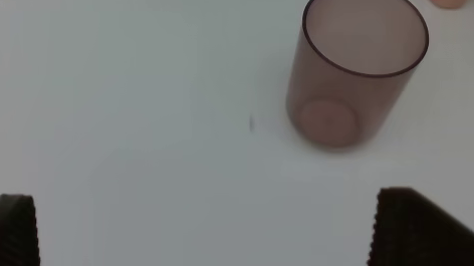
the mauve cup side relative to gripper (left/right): Right
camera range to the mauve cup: 38cm
